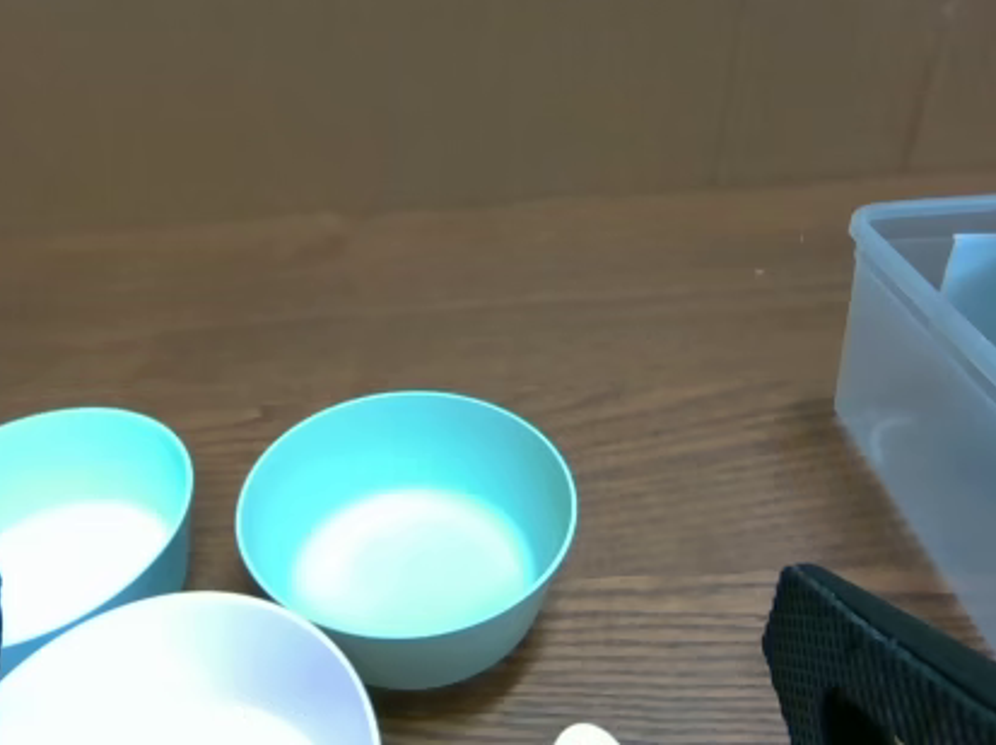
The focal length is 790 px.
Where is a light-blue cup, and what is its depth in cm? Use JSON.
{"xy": [406, 502], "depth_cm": 33.2}
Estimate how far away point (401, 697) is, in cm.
26.1
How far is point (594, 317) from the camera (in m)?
0.457
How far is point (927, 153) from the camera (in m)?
0.588
